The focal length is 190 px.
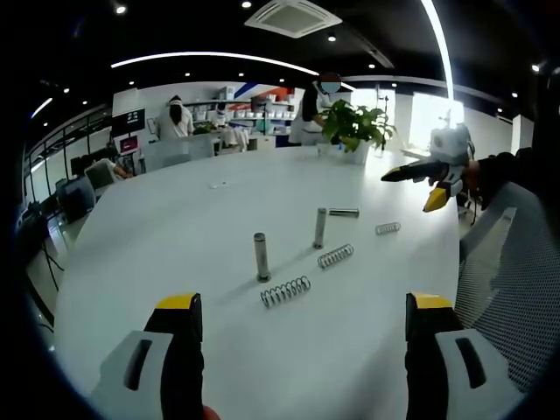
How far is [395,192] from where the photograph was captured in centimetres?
51.8

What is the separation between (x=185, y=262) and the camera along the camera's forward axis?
0.700 feet

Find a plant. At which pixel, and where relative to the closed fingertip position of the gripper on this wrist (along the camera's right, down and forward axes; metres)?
(354,127), offset (0.269, -0.460, 0.626)

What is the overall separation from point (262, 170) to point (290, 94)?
4514 mm

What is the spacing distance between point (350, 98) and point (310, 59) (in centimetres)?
144.0

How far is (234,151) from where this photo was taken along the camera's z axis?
93.46 inches

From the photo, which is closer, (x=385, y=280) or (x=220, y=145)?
(x=385, y=280)

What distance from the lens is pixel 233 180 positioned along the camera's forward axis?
1.826 ft

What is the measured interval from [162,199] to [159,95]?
12.957 ft

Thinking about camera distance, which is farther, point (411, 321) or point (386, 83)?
point (386, 83)

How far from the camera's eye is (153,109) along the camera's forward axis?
2446mm

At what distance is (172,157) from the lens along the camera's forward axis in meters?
0.871

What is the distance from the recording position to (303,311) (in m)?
0.165

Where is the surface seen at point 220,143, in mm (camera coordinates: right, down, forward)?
(-1025, -978, 2243)

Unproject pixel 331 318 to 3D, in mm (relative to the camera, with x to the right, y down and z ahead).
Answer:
(35, 100, 157)

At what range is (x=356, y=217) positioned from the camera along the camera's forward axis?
35.3 cm

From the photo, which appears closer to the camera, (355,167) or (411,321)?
(411,321)

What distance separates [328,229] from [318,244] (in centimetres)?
5.7
